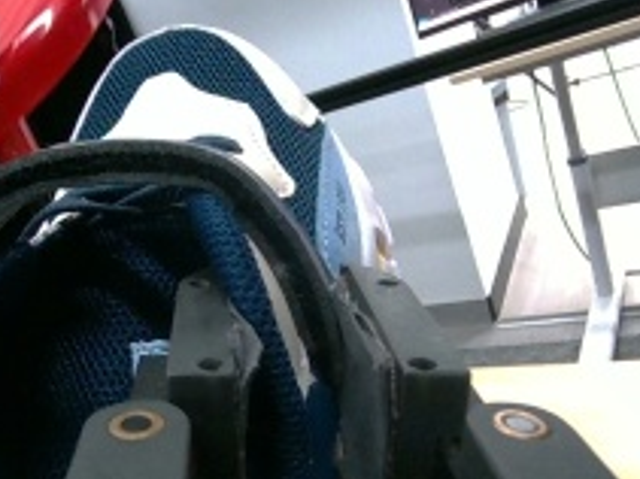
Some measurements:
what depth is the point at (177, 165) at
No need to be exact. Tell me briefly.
It's 10 cm away.
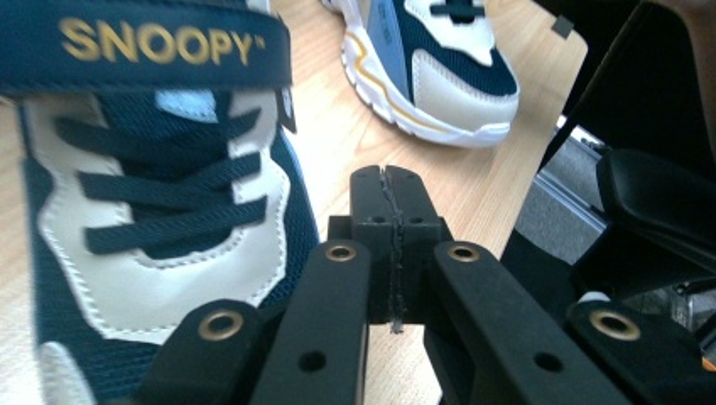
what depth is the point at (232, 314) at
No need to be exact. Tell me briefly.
It's 6 cm away.
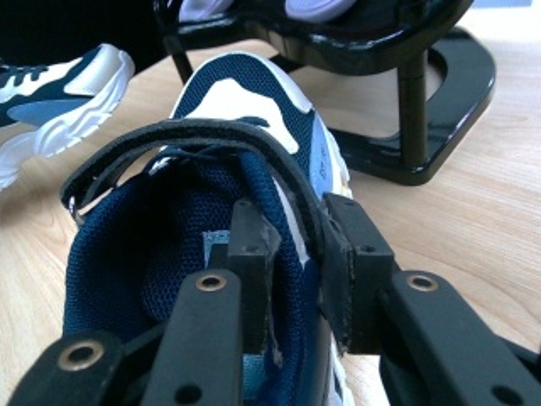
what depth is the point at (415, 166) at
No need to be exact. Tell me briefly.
It's 25 cm away.
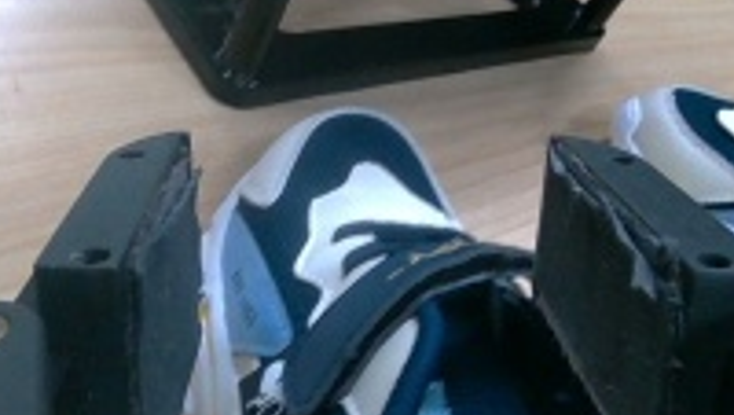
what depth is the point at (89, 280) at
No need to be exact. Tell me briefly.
It's 8 cm away.
